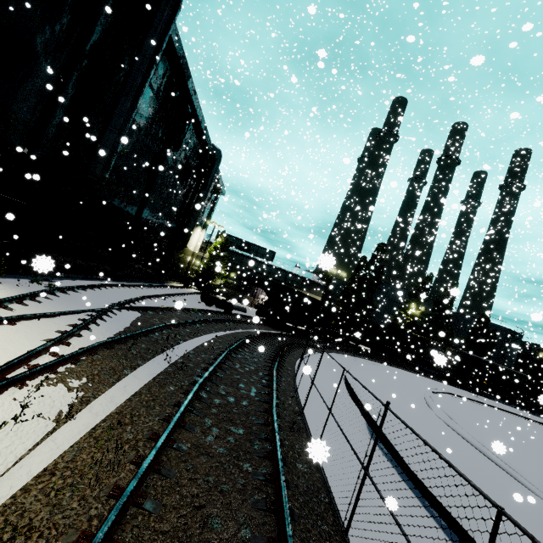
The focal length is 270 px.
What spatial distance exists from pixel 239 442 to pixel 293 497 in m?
1.46

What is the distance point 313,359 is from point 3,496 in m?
17.1

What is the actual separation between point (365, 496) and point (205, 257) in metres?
41.4

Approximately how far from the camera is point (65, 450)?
391 cm

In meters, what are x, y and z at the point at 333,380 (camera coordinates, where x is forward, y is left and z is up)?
(14.60, -3.31, -5.86)

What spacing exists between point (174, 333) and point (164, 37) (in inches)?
571

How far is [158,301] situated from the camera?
1791cm

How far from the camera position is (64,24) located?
10641 millimetres

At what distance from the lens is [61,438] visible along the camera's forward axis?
4.12 metres

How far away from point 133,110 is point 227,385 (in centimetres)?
1359

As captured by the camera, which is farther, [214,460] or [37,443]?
[214,460]

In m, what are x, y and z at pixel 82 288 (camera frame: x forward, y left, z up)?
(12.72, 8.84, -0.81)

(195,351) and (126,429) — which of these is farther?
(195,351)

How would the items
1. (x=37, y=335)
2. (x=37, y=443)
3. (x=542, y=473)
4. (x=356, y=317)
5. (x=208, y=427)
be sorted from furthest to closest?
(x=356, y=317) → (x=542, y=473) → (x=37, y=335) → (x=208, y=427) → (x=37, y=443)

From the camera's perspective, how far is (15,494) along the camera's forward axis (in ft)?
10.1

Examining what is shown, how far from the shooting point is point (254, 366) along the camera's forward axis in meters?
11.3

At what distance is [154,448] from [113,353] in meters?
4.18

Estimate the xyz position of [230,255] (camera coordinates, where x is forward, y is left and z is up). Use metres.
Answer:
(44.72, 6.78, 2.59)

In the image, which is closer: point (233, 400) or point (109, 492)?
point (109, 492)

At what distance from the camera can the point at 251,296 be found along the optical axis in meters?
46.4

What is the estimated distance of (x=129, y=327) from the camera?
33.5 ft

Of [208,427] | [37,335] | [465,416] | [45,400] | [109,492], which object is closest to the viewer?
[109,492]

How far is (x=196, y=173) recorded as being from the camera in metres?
30.3
